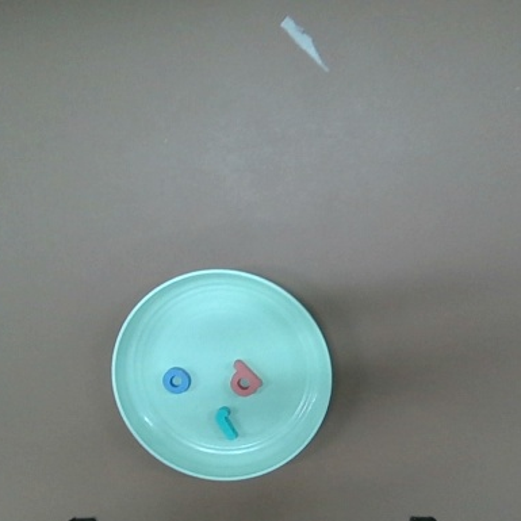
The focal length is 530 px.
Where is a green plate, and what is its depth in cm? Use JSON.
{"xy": [205, 321], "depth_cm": 48.0}
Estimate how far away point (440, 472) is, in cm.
51.2
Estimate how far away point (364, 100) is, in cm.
44.1
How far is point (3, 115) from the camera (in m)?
0.449
